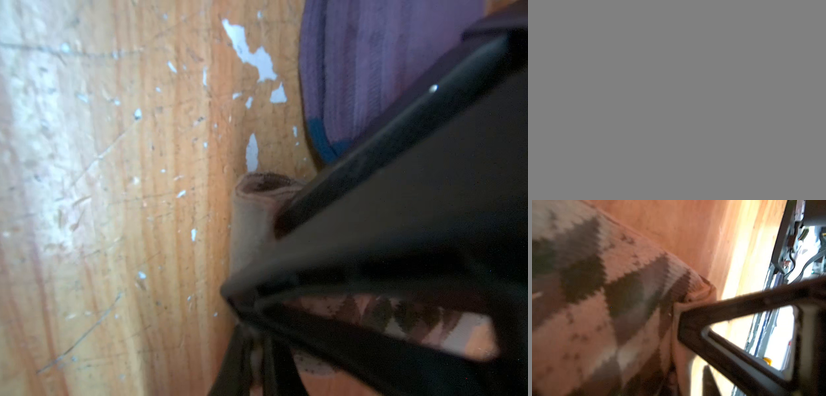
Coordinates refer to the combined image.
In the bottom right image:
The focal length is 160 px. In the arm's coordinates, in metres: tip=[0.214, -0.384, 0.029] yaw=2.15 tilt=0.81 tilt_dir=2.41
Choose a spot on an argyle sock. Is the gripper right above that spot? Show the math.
Argyle sock: pixel (563, 301)
Going straight down, the gripper lands at: (686, 375)
Offset right in the image ≈ -0.048 m
Offset up in the image ≈ 0.056 m
Image right, in the arm's axes = (cos(yaw), sin(yaw)) = (cos(2.15), sin(2.15)) = (-0.547, 0.837)
Image up, in the arm's axes = (-sin(yaw), cos(yaw)) = (-0.837, -0.547)
Move = offset right · image right + offset up · image up = -0.048 · (-0.547, 0.837) + 0.056 · (-0.837, -0.547) = (-0.021, -0.071) m
New position = tip + move = (0.214, -0.384) + (-0.021, -0.071) = (0.193, -0.455) m
Distance to move = √((-0.021)² + (-0.071)²) = 0.074 m
Lined up (within 0.02 m)? 0.074 ≥ 0.02, so no
